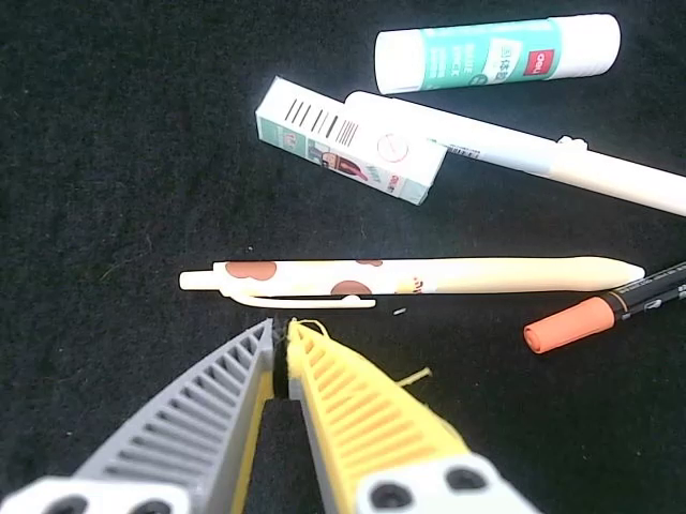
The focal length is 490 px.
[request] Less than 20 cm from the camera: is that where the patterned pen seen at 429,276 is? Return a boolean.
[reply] true
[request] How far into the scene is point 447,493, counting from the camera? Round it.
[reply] 7 cm
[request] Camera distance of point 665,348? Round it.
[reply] 16 cm
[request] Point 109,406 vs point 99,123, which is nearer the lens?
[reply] point 109,406
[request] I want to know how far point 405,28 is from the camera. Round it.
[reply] 19 cm
